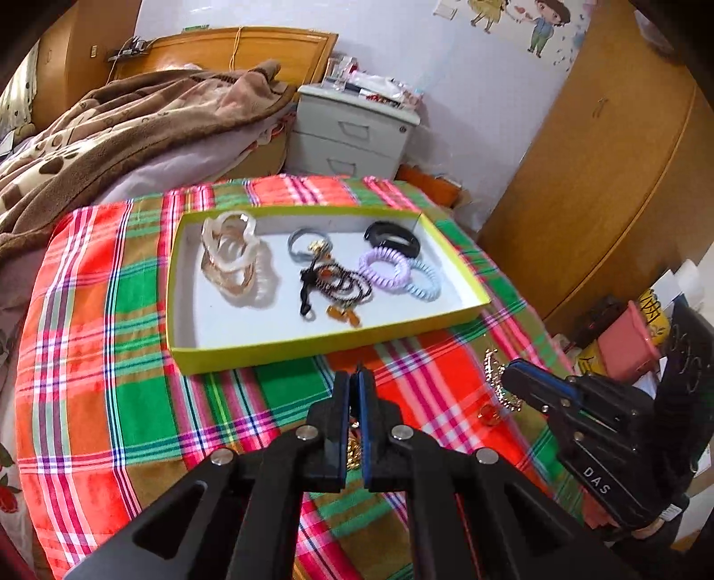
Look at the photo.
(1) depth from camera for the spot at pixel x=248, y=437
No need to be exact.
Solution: Around 0.15 m
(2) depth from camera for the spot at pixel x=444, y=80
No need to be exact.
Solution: Around 0.88 m
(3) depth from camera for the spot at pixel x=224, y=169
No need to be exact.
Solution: Around 0.57 m
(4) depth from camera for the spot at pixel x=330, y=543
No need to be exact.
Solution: Around 0.12 m
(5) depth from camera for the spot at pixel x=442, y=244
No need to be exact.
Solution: Around 0.31 m
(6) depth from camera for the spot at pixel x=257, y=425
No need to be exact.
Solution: Around 0.16 m
